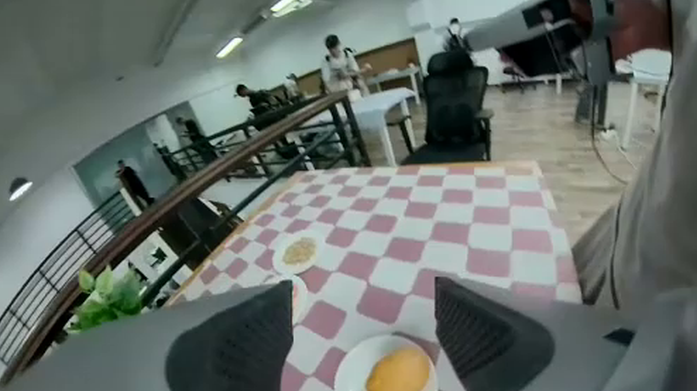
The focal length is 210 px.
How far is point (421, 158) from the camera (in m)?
1.53
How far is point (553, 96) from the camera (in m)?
2.79
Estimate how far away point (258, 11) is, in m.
3.91
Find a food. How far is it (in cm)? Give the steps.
Location: (302, 249)
Edges: (284, 261), (315, 243)
Size in pixels = sqrt((315 - 284)**2 + (261 - 243)**2) = 36 px
True size ~ 9.5 cm
Distance = focal length * true size / size in pixels = 210 * 9.5 / 36 = 55.4 cm
